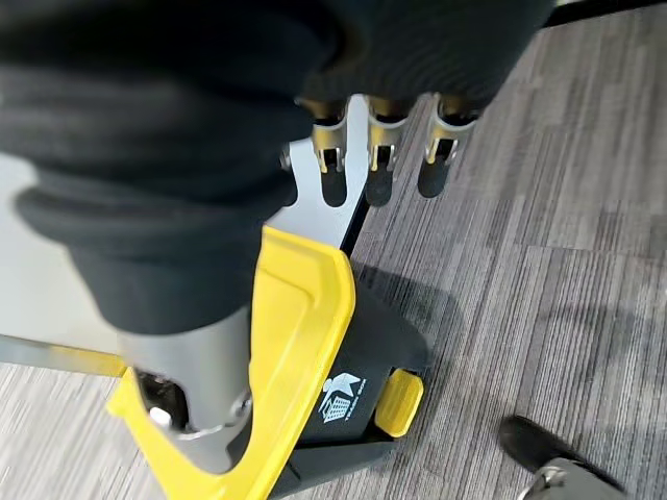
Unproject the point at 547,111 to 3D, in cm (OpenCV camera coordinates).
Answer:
(49.3, -32.9, 70.8)

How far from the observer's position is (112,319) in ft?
0.222

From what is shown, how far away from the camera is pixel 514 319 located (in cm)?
59.9

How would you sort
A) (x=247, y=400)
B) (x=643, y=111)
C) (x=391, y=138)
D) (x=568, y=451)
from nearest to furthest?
(x=247, y=400) < (x=391, y=138) < (x=568, y=451) < (x=643, y=111)

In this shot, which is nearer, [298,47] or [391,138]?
[298,47]

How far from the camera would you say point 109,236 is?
0.172 feet

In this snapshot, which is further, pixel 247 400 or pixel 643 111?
pixel 643 111

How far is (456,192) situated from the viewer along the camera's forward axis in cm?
75.1

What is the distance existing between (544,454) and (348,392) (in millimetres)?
308

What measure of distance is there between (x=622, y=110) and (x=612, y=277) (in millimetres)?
344

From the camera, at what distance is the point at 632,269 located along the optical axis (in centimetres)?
53.7

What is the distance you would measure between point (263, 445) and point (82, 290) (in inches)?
12.17

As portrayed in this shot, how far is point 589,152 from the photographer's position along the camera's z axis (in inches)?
24.97

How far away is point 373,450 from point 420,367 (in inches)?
6.77

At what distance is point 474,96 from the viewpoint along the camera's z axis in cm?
7.2

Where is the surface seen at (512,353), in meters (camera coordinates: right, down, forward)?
(0.341, 0.158, 0.580)

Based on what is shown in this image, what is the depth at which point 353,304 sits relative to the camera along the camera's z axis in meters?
0.333

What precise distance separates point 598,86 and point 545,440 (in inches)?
27.36

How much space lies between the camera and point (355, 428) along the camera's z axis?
496 millimetres

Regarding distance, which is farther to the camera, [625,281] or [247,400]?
[625,281]

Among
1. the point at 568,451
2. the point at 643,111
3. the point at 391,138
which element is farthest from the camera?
the point at 643,111

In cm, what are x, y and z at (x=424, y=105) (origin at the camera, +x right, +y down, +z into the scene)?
(28.7, -43.2, 89.6)
